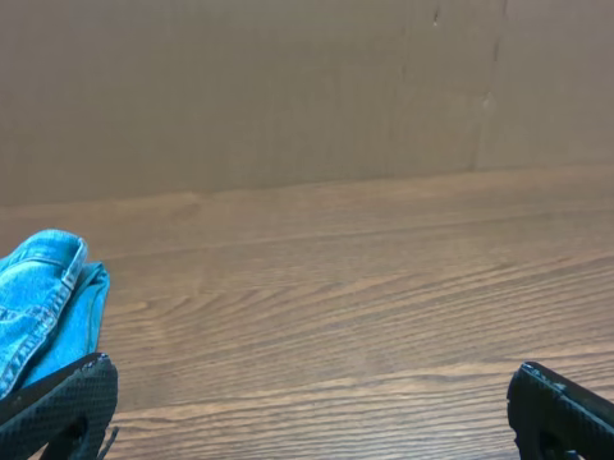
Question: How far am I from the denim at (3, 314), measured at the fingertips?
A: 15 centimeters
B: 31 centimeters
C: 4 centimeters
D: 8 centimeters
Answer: B

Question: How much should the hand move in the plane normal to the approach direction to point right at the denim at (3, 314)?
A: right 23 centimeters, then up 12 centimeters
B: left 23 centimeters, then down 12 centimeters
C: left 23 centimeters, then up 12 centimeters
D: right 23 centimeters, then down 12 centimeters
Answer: B

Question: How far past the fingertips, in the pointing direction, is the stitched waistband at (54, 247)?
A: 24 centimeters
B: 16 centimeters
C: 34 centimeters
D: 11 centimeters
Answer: A

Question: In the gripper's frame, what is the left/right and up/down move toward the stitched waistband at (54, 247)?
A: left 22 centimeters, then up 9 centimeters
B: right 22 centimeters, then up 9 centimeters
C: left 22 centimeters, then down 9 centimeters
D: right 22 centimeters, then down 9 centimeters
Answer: C

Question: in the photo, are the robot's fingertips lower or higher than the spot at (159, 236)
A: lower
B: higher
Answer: A

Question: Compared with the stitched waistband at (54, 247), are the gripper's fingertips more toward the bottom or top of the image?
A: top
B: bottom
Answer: B

